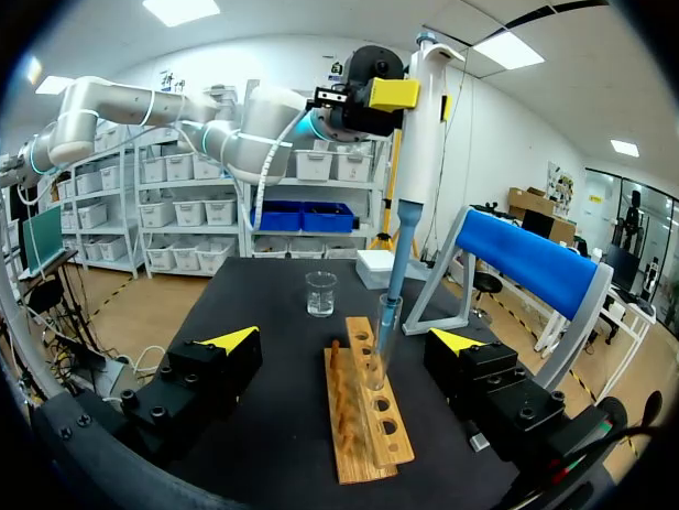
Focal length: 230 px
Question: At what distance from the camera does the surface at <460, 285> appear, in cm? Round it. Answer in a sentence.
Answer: It's roughly 230 centimetres from the lens.

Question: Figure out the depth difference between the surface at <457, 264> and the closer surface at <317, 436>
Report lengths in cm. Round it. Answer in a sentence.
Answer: My estimate is 213 centimetres.

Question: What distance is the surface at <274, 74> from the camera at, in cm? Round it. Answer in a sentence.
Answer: It's about 178 centimetres away.

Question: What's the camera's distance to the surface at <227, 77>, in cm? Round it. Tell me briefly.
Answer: 170 centimetres from the camera.

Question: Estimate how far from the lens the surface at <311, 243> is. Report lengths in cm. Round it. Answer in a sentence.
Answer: That's 225 centimetres.

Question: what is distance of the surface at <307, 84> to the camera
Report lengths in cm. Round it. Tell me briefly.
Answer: Close to 188 centimetres.

